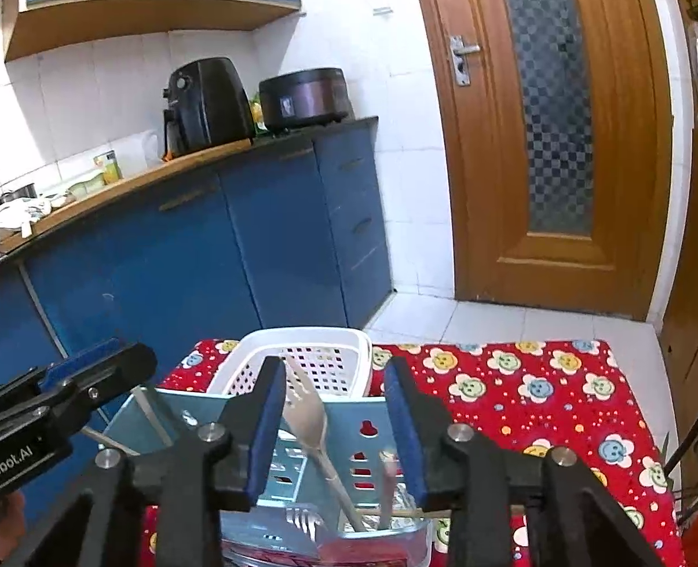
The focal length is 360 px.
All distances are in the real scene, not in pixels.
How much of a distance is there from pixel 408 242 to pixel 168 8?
4.297ft

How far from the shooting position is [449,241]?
1.42m

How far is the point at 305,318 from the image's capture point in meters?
1.08

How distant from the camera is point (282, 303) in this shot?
3.231 ft

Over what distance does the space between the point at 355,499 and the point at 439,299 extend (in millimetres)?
1377

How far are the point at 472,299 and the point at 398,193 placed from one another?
54.8 centimetres

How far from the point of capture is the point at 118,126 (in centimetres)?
90.6

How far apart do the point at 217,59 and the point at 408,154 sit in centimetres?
79.5

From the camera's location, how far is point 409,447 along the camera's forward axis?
0.268 feet

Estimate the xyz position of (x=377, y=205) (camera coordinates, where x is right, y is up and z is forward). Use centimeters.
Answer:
(11.8, 32.1, 143.6)

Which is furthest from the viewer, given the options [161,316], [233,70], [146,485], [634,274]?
[634,274]

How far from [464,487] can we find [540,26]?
4.330 feet

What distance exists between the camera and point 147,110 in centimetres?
98.8

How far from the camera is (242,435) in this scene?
7.7 cm

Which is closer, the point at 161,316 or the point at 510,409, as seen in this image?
the point at 510,409

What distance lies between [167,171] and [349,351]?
0.52 m

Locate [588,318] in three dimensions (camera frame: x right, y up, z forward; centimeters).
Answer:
(97.2, -14.4, 120.0)

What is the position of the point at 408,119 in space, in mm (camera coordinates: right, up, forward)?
(231, 625, 1241)

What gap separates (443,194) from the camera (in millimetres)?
1334

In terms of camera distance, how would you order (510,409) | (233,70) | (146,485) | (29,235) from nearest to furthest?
(146,485) < (510,409) < (29,235) < (233,70)

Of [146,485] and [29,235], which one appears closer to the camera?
[146,485]

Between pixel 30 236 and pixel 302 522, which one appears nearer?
pixel 302 522

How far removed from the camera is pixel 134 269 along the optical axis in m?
0.58
